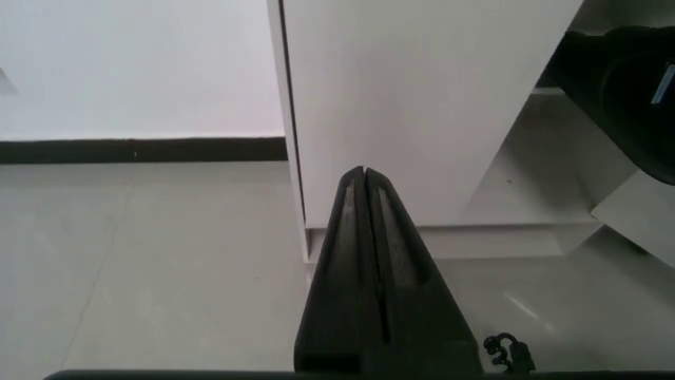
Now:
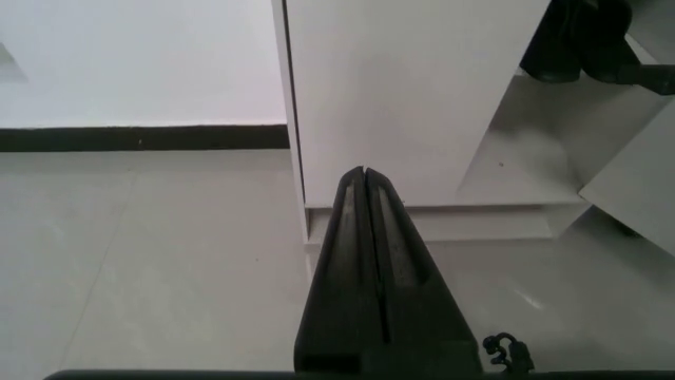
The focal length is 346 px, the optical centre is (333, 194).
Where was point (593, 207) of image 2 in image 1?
[604, 226]
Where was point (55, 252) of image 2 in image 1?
[46, 270]
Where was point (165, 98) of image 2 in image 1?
[160, 110]
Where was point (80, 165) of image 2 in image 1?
[74, 177]
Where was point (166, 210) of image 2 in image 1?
[161, 226]
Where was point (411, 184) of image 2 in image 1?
[416, 206]
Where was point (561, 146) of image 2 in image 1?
[573, 163]
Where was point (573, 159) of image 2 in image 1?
[585, 178]
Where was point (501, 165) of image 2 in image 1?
[510, 183]
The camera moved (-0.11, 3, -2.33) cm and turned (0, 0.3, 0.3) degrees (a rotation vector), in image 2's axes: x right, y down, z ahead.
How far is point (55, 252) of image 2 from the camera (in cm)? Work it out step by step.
Same point in image 1: (46, 270)
Lens distortion: small
With the camera's turn undone = (46, 270) rotated by (0, -0.3, -0.3) degrees = (43, 272)
Disparity in y = 272 - 252 = 20 px
Pixels from centre = 272 - 194 = 78 px
Depth = (focal length · move down - pixels from centre · move ahead) / disparity = (346 · 3 - 78 · (-2.33)) / 20 = (1038 - (-181.74)) / 20 = 1219.74 / 20 = 61.0 cm
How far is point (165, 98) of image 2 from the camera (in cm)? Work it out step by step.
Same point in image 1: (160, 110)
Lens distortion: small
With the camera's turn undone = (160, 110) rotated by (0, -0.3, -0.3) degrees = (157, 111)
Disparity in y = 111 - 98 = 13 px
Pixels from centre = 111 - 194 = -83 px
Depth = (focal length · move down - pixels from centre · move ahead) / disparity = (346 · 3 - (-83) · (-2.33)) / 13 = (1038 - 193.39) / 13 = 844.61 / 13 = 65.0 cm
